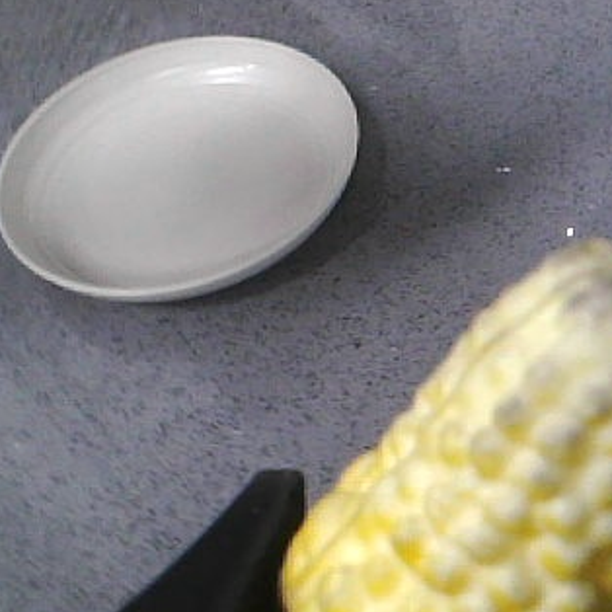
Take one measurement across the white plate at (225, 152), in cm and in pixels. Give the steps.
Real size ≈ 19.3 cm
Endpoints: (0, 228), (353, 110)
Size in the image = √((353 − 0)² + (228 − 110)²) = 372 px
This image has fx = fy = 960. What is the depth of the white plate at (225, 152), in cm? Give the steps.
Depth = focal length × real size / size in the image = 960 × 19.3 / 372 = 49.8 cm
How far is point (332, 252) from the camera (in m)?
0.50
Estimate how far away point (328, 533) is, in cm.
8.8
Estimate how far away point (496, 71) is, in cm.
57.9
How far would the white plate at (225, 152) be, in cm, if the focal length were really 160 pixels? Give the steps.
Depth = focal length × real size / size in the image = 160 × 19.3 / 372 = 8.3 cm
